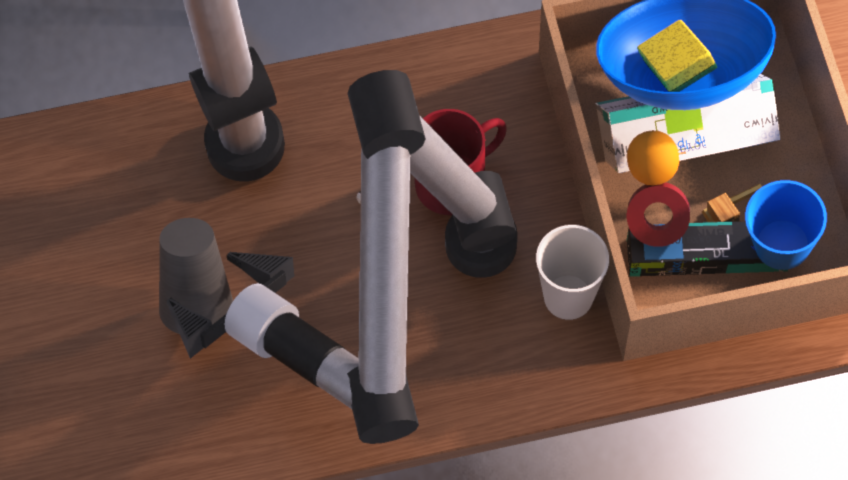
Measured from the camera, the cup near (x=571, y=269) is 7.6 ft away.
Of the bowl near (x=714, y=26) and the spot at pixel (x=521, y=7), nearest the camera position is the bowl near (x=714, y=26).
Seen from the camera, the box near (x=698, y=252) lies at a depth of 7.6 ft.
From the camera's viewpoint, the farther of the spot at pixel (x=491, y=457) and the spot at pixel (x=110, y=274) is the spot at pixel (x=491, y=457).
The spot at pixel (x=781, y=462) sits 9.7 ft from the camera.
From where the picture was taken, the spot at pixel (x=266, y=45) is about 10.7 ft away.
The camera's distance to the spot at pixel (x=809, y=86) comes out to 7.9 ft.
